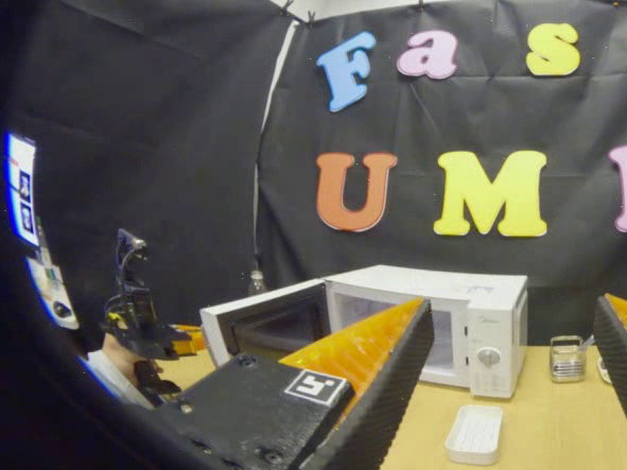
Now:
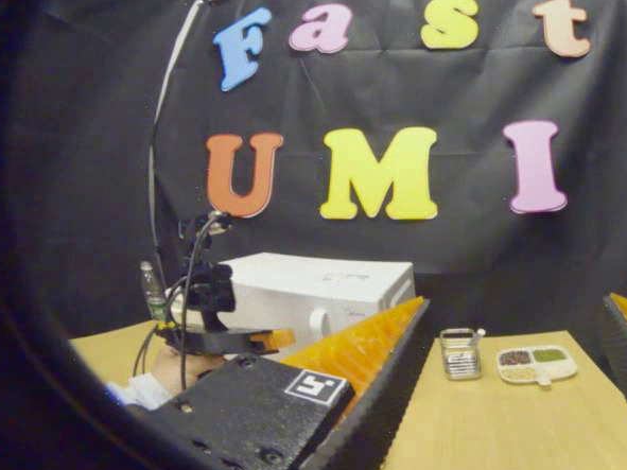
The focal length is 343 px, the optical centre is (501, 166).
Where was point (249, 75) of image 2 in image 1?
[359, 98]
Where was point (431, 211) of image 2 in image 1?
[541, 229]
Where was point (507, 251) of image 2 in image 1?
[611, 267]
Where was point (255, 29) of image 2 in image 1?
[360, 52]
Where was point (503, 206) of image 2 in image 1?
[609, 224]
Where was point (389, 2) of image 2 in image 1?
[493, 30]
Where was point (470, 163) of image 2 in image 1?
[578, 185]
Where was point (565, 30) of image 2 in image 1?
out of view
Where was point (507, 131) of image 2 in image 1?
[613, 154]
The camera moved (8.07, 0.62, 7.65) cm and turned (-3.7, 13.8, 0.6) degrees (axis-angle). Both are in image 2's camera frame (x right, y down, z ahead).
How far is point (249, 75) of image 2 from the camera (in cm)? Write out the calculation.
Match in image 1: (359, 98)
Lens distortion: too large to triangulate
Depth ≈ 93.0 cm
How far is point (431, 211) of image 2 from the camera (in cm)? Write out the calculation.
Match in image 1: (541, 229)
Lens distortion: too large to triangulate
Depth ≈ 98.1 cm
